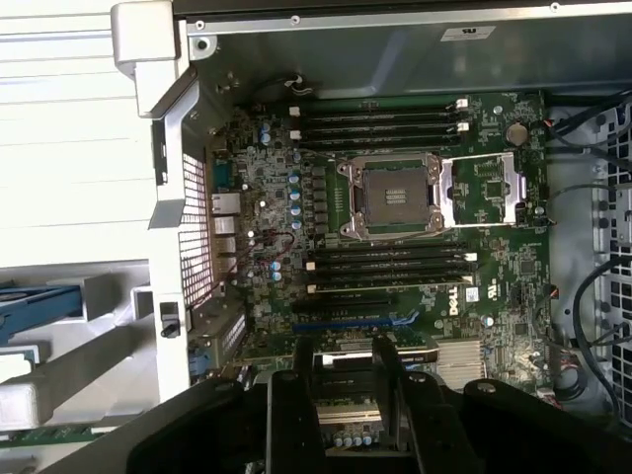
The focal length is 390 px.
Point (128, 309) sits three hundred seventy-six millimetres from the camera.
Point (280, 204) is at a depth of three hundred fifty-three millimetres.
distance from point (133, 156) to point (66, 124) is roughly seventy-two millimetres
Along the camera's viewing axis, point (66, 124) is three hundred seventy-one millimetres out.
